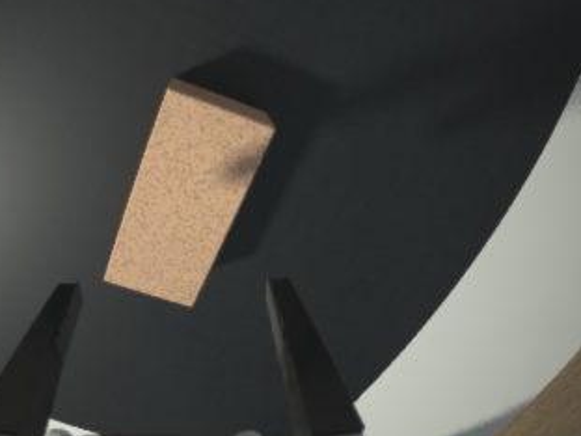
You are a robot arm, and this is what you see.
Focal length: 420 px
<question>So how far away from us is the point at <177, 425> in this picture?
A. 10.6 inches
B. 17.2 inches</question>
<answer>A</answer>
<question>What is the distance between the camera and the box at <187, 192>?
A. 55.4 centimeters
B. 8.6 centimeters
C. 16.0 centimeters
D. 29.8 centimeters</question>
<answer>C</answer>
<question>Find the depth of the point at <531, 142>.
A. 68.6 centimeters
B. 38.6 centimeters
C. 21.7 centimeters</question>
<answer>C</answer>
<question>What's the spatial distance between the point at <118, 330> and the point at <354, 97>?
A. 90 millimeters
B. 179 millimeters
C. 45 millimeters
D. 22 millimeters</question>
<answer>B</answer>
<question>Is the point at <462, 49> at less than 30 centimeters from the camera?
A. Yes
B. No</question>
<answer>A</answer>
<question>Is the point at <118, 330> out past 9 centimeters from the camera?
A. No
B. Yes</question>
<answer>B</answer>
